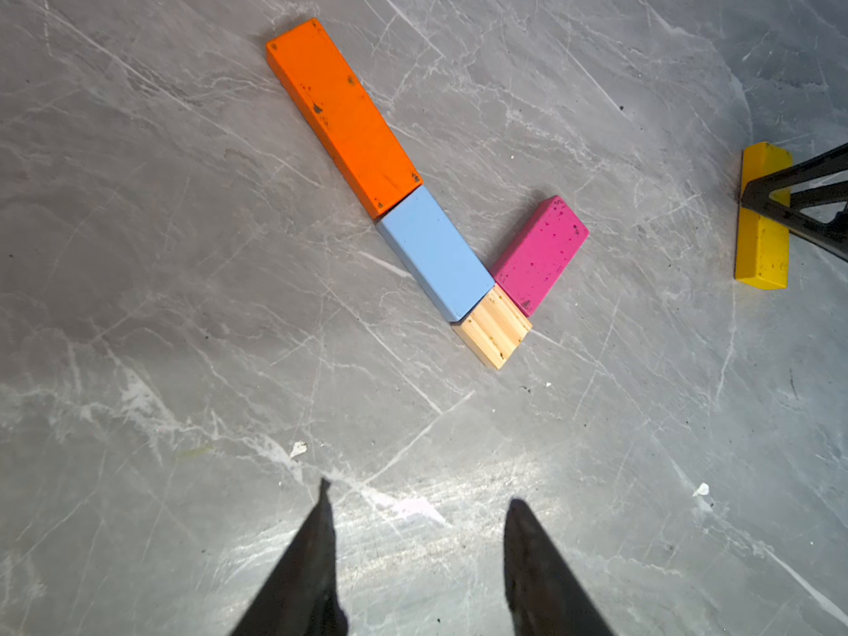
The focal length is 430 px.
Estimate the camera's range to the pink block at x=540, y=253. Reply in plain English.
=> The pink block at x=540, y=253 lies at roughly 23.0 cm from the camera.
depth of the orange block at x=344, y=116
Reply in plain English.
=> Looking through the camera, the orange block at x=344, y=116 is about 20.3 cm away.
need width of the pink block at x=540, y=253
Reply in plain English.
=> The estimated width of the pink block at x=540, y=253 is 3.2 cm.
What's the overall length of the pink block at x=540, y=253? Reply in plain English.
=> Tip to tip, the pink block at x=540, y=253 measures about 6.0 cm.
